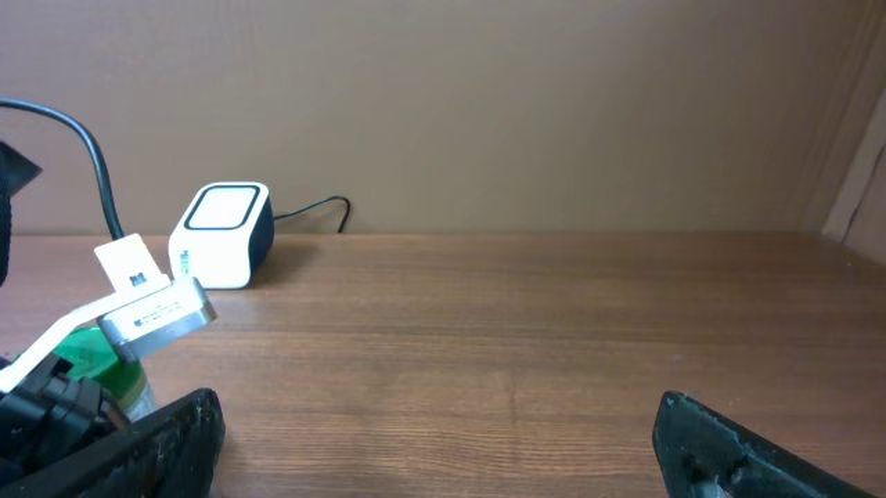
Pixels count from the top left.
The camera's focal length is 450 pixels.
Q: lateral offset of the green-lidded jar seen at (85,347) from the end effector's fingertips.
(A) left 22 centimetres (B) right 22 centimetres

(A) left 22 centimetres

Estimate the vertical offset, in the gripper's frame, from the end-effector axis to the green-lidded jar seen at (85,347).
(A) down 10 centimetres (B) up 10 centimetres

(A) down 10 centimetres

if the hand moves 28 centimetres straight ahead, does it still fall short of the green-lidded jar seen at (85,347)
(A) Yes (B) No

(B) No

